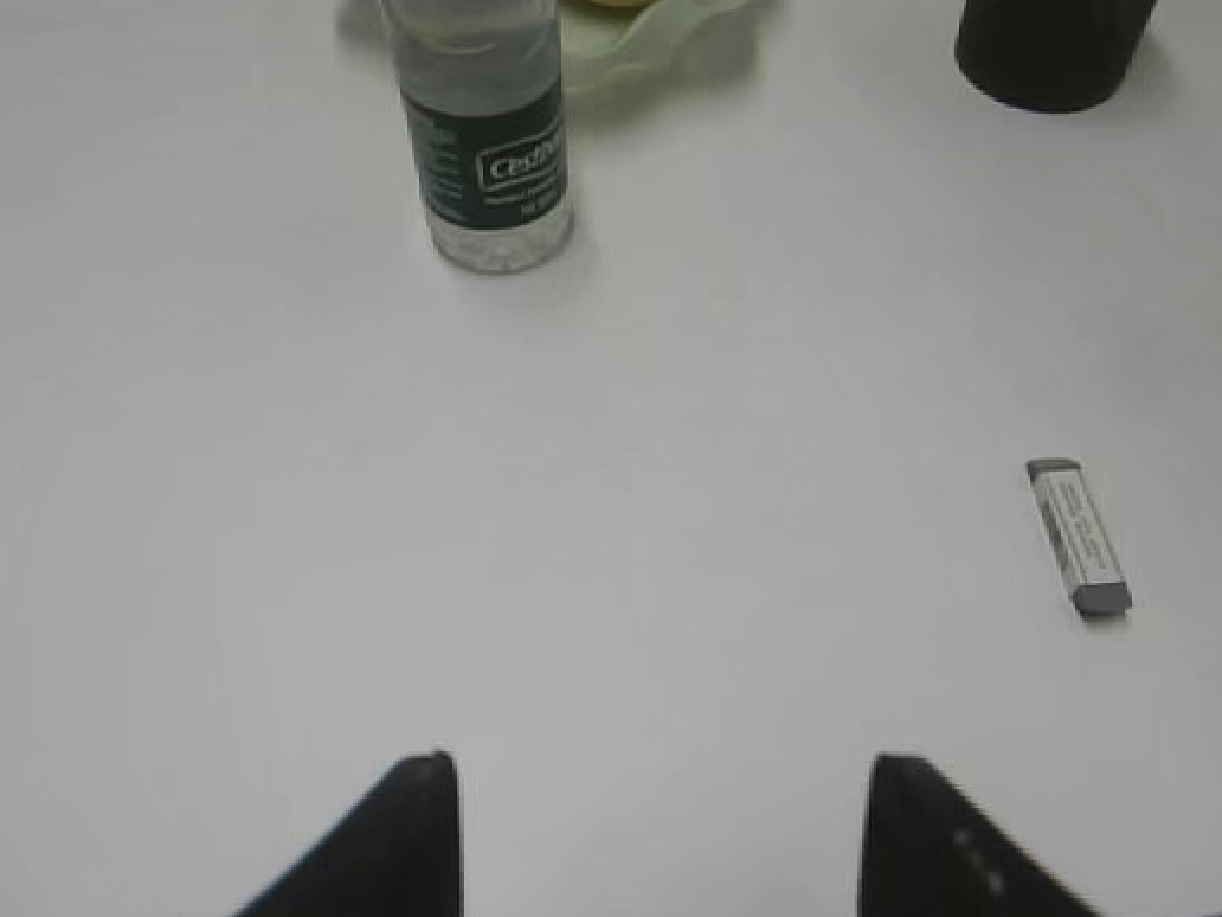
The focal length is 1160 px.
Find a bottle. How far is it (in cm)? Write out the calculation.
Position in the image: (486, 131)
Endpoints: (411, 139), (567, 128)
Size in the image = sqrt((567 - 411)**2 + (139 - 128)**2) = 156 px
Physical size ~ 5.7 cm
Depth = focal length * physical size / size in the image = 1160 * 5.7 / 156 = 42.4 cm
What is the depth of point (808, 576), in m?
0.392
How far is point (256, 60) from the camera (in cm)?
53.7
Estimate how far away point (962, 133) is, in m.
0.514
